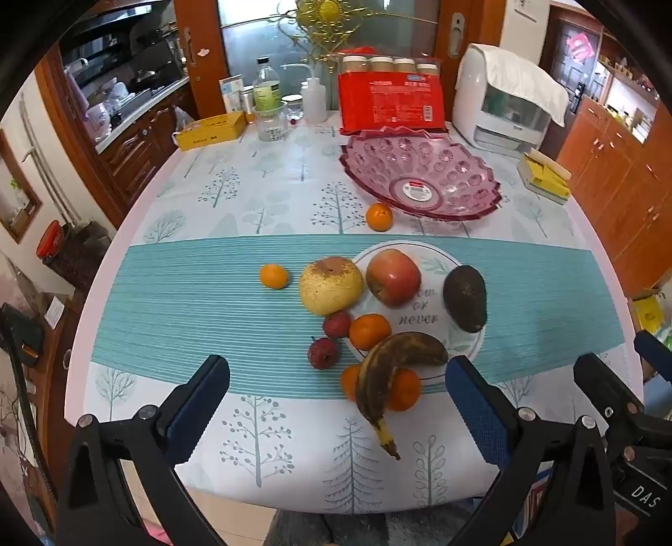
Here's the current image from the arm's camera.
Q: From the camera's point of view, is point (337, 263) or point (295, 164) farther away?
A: Point (295, 164).
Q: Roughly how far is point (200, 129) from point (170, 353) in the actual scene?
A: Roughly 57.8 cm.
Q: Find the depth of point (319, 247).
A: Roughly 36.6 cm.
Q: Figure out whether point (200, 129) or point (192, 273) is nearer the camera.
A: Point (192, 273).
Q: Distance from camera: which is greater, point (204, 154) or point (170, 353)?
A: Point (204, 154).
